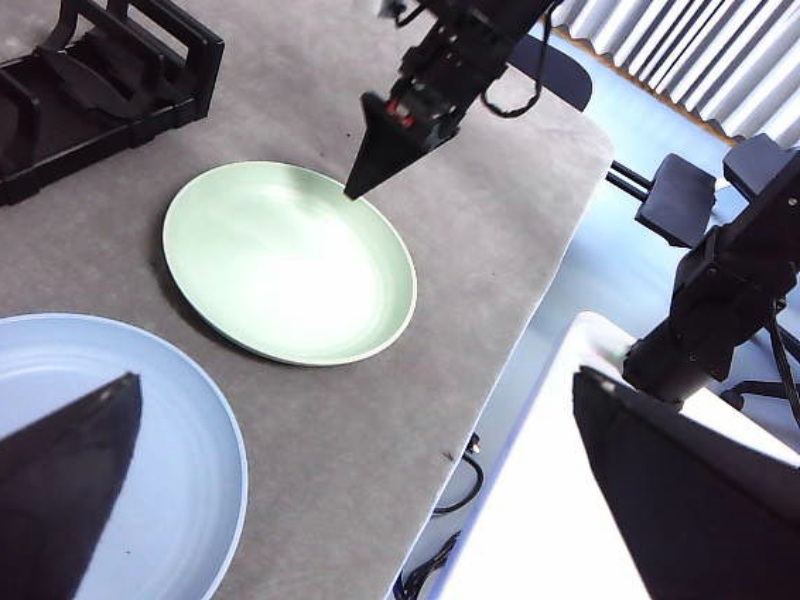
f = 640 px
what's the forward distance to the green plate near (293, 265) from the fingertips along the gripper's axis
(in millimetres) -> About 364 mm.
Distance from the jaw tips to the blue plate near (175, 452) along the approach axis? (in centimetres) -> About 20.0 cm.
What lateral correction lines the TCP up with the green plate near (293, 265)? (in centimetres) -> Left 5.2 cm.
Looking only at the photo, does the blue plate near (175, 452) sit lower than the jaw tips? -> Yes.
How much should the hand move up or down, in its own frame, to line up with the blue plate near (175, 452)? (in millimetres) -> Down 166 mm.
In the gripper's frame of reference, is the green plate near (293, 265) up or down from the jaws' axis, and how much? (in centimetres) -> Down 11.1 cm.
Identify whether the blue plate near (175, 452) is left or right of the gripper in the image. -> Left.
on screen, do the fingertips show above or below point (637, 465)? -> Above.
